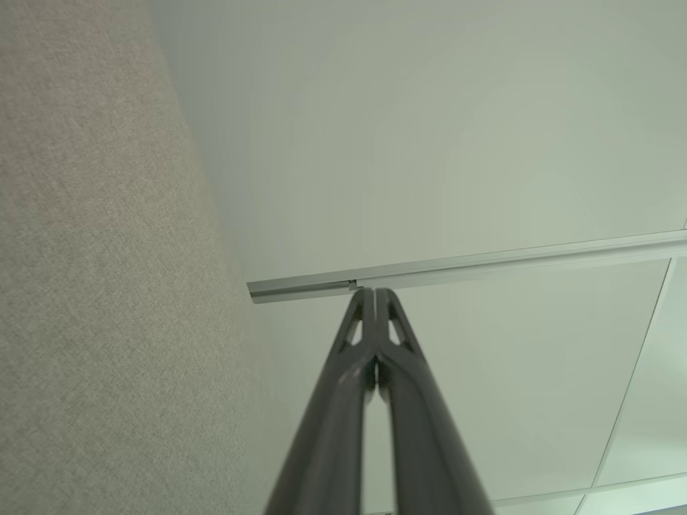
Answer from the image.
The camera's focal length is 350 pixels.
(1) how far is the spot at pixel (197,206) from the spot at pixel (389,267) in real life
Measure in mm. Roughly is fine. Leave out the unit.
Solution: 512
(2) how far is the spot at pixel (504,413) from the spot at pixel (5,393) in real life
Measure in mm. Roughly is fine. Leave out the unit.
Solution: 1181
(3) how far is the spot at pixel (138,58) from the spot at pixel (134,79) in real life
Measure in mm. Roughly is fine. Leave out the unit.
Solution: 27
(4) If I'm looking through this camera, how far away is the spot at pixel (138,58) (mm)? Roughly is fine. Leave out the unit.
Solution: 300
